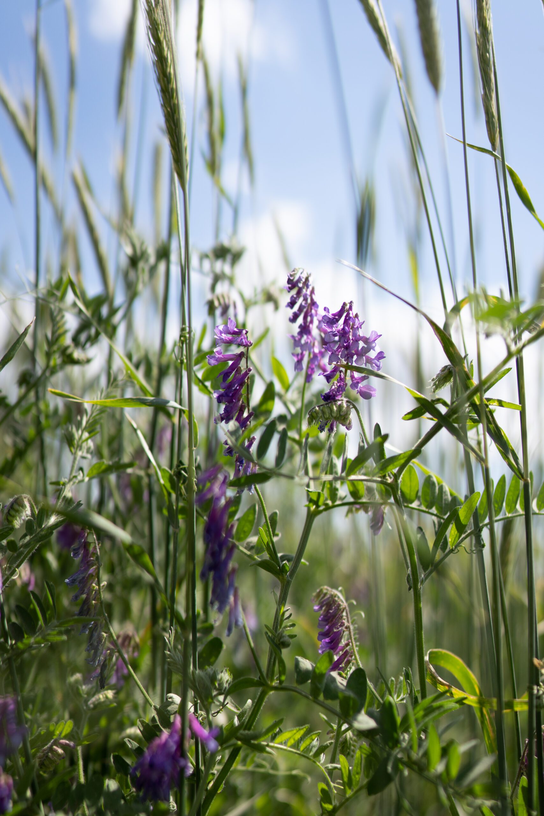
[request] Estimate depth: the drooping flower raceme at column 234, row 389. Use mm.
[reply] 377 mm
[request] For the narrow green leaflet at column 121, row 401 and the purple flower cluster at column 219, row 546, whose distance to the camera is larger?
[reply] The narrow green leaflet
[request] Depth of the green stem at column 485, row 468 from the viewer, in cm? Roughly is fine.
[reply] 35 cm
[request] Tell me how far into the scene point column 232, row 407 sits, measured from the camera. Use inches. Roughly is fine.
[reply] 15 in
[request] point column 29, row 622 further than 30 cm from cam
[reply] Yes
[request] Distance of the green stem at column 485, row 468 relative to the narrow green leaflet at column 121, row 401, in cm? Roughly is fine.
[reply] 17 cm
